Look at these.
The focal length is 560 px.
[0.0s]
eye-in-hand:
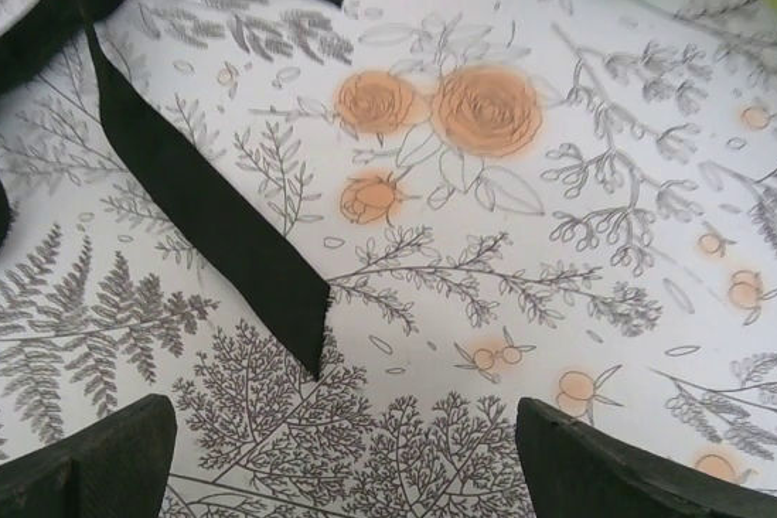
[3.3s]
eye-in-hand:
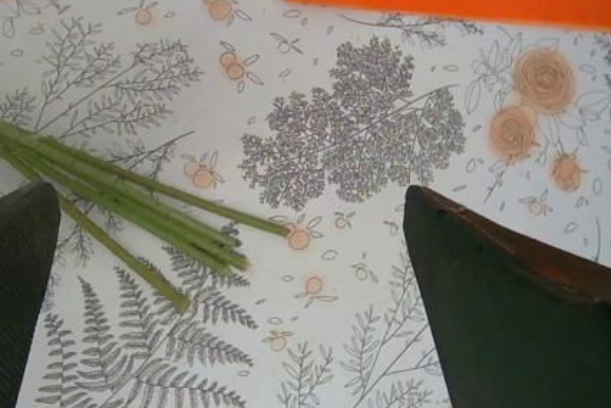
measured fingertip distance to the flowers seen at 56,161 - 0.15 m
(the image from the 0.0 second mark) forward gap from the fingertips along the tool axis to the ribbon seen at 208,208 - 0.07 m
